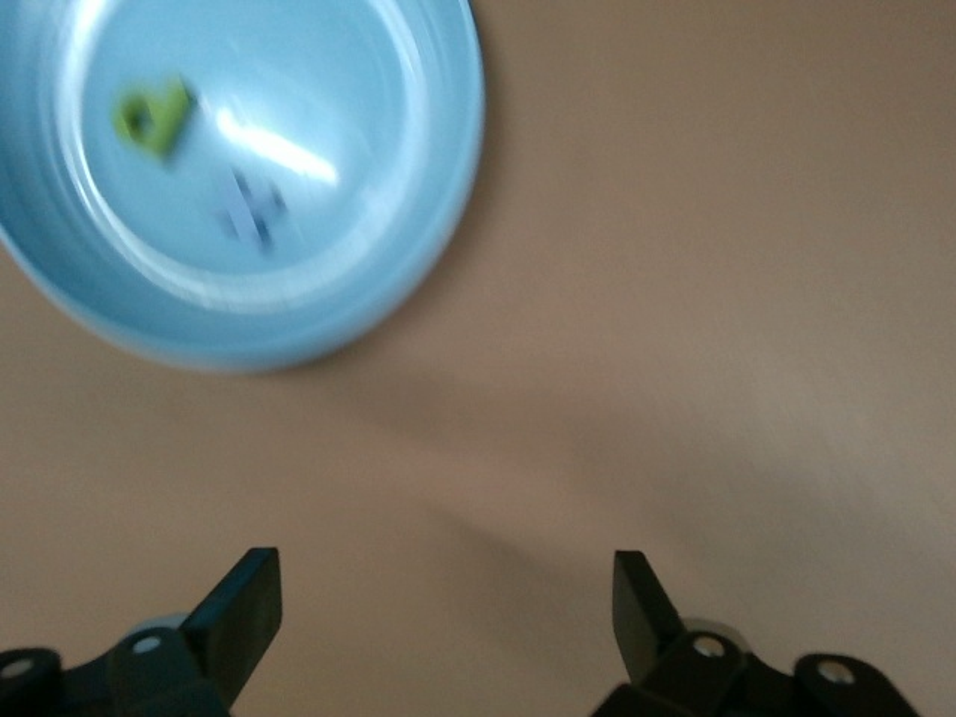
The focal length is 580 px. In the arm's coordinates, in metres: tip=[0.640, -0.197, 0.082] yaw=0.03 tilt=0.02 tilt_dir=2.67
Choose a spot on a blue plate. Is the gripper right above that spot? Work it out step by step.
Blue plate: at (236, 178)
Spot straight below the gripper: (463, 492)
Offset right in the image ≈ -0.089 m
Offset up in the image ≈ 0.133 m
Image right, in the arm's axes = (cos(yaw), sin(yaw)) = (cos(0.03), sin(0.03)) = (1.000, 0.030)
Image up, in the arm's axes = (-sin(yaw), cos(yaw)) = (-0.030, 1.000)
Move = offset right · image right + offset up · image up = -0.089 · (1.000, 0.030) + 0.133 · (-0.030, 1.000) = (-0.093, 0.130) m
Target = tip + move = (0.640, -0.197) + (-0.093, 0.130) = (0.547, -0.067) m
Distance to move = √((-0.093)² + 0.130²) = 0.160 m
Lined up (within 0.02 m)? 0.160 ≥ 0.02, so no
